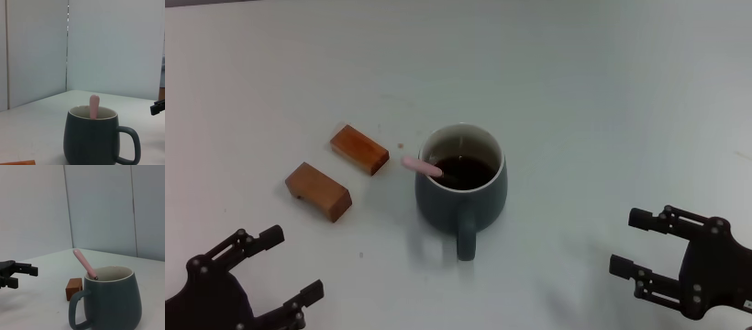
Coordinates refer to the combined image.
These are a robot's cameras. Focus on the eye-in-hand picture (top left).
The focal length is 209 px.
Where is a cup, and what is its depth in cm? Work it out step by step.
Pixel: (91, 139)
Endpoints: (64, 135), (137, 135)
Size in pixels = 137 − 64 = 73 px
Physical size ≈ 11.0 cm
Distance = focal length × physical size / size in pixels = 209 × 11.0 / 73 = 31.5 cm
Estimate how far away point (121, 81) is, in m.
0.894
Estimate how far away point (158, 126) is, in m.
0.531
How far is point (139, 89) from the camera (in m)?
0.866
